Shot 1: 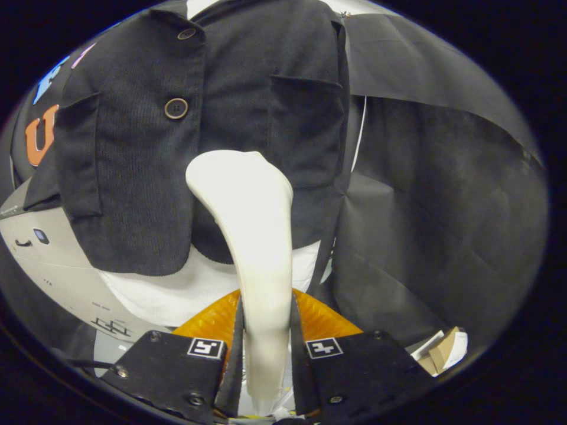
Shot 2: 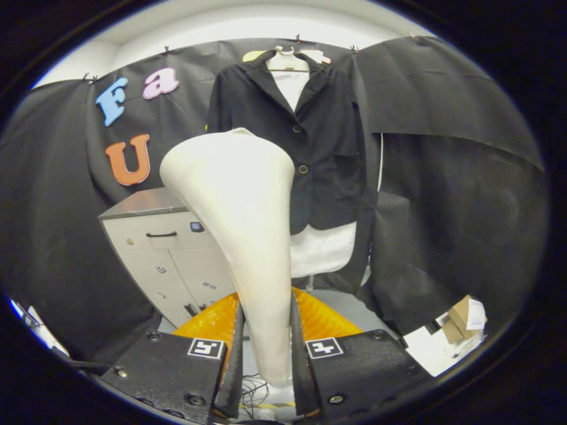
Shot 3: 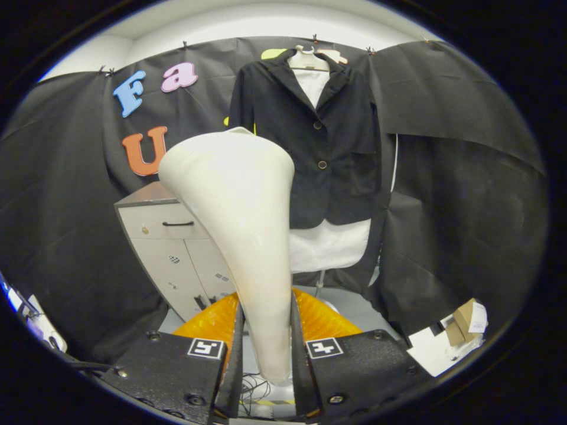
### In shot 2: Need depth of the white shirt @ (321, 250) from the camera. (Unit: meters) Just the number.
0.560

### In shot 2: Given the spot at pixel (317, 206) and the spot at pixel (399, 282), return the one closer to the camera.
spot at pixel (317, 206)

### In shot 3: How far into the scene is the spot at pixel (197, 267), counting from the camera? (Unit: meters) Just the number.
0.616

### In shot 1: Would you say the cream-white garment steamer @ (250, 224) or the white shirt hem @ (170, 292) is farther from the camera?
white shirt hem

